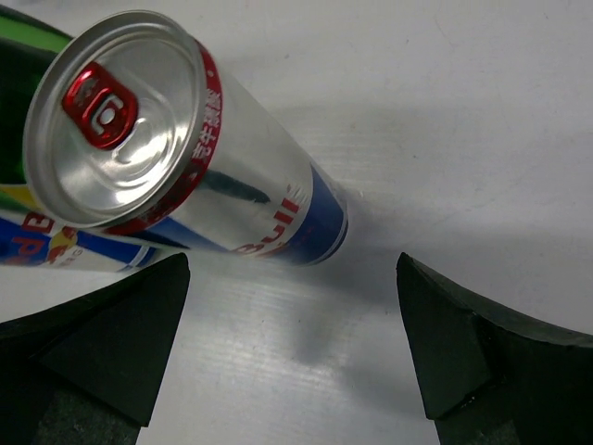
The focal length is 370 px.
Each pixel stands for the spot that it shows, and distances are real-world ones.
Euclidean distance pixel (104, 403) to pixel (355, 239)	13.2 centimetres
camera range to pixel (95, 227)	7.7 centimetres
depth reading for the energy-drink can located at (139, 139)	7.8 centimetres
